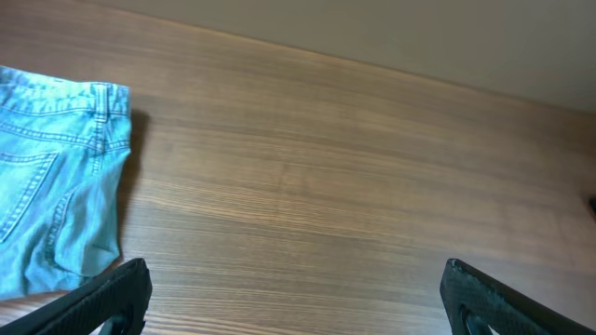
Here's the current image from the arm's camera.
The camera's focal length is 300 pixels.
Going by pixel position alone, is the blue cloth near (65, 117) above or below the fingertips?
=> above
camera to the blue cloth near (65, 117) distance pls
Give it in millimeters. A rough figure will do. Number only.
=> 368
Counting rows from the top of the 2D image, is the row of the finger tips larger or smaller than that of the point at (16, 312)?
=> smaller
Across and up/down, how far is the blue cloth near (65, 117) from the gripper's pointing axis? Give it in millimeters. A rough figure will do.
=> left 287 and down 34
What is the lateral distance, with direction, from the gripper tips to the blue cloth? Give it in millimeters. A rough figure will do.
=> left 287
